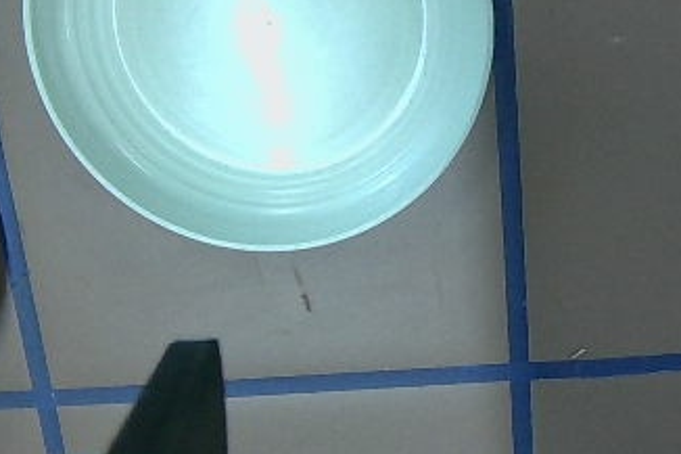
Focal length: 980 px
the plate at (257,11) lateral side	left
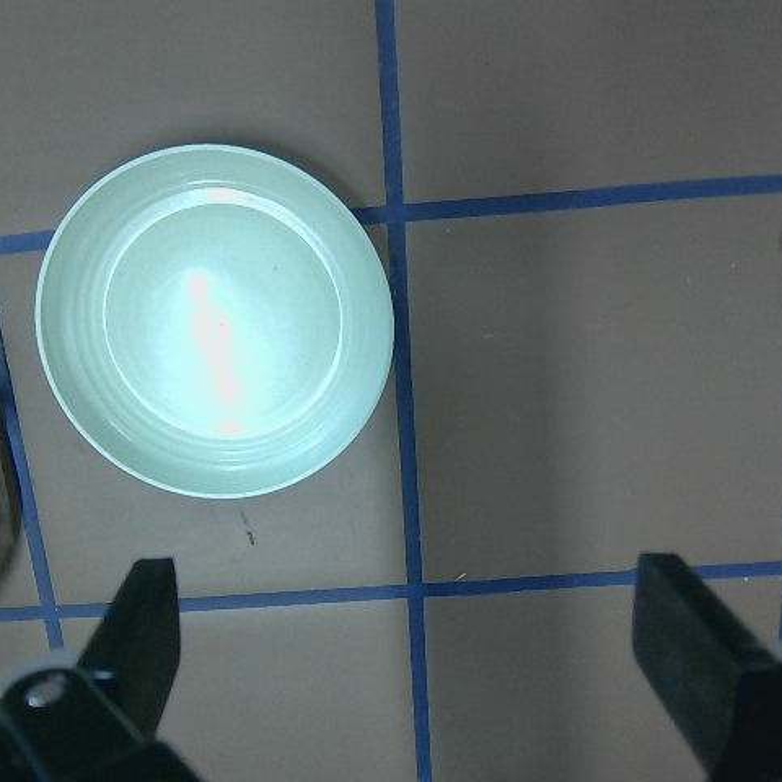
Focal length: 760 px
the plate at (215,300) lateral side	left
